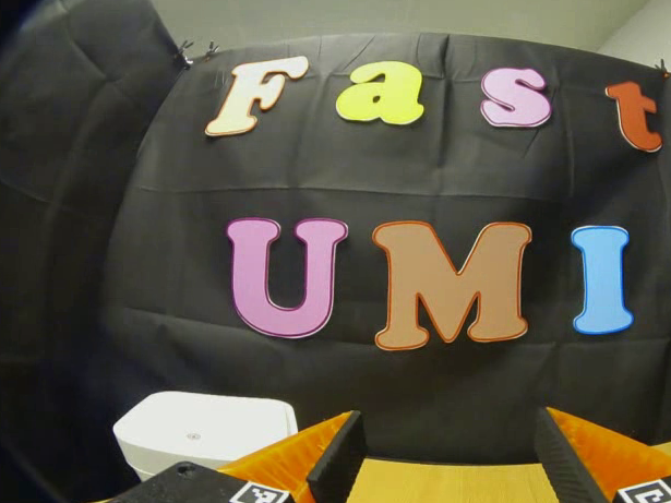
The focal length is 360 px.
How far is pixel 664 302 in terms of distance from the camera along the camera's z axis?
45.4 centimetres

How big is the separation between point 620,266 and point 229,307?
0.885 meters

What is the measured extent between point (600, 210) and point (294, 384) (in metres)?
0.820

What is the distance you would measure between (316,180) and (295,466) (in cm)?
73.6

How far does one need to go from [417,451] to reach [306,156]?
0.822 meters

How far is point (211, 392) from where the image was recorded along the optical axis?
774 millimetres

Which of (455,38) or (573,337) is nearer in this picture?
(573,337)

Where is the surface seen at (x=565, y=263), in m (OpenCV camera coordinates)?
(0.472, 0.030, 0.598)

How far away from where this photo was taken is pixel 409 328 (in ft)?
2.217

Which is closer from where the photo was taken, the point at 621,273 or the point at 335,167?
the point at 621,273

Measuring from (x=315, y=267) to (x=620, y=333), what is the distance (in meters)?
0.677

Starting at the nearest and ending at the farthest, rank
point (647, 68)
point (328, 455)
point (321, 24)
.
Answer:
1. point (328, 455)
2. point (647, 68)
3. point (321, 24)

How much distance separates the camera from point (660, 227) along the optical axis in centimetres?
47.6

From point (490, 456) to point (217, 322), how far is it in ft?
2.384

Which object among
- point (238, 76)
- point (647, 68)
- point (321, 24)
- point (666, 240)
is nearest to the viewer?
point (666, 240)

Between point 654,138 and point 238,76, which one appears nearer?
point 654,138

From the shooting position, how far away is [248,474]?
0.273ft

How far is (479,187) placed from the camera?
26.47 inches

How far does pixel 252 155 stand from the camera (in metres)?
0.840

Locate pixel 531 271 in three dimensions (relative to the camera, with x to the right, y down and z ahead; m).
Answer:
(0.399, 0.048, 0.622)

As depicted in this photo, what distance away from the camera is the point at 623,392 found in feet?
1.550

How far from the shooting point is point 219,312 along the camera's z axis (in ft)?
2.607

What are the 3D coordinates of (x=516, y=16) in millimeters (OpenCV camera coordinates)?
(839, -1506, 1293)
